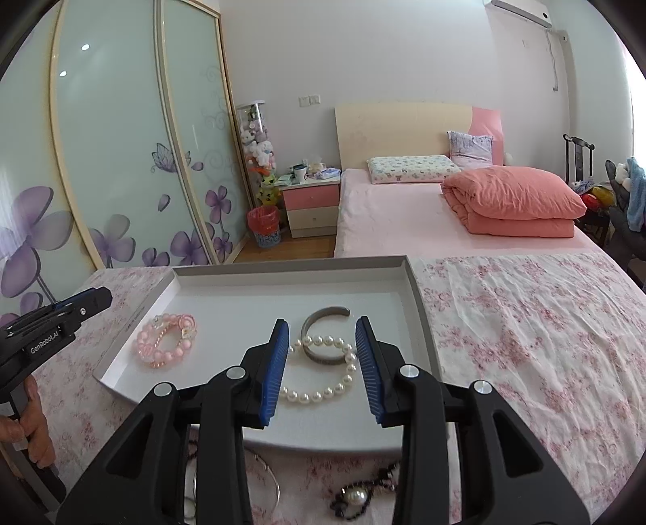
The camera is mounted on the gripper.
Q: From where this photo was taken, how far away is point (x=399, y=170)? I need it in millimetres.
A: about 1523 millimetres
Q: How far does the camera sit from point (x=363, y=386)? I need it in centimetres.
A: about 18.0 centimetres
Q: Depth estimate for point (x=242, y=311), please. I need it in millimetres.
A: about 276 millimetres
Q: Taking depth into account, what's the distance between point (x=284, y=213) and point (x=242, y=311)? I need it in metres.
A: about 1.842 metres
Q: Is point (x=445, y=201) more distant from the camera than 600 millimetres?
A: yes
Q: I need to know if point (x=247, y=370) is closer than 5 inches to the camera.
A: yes
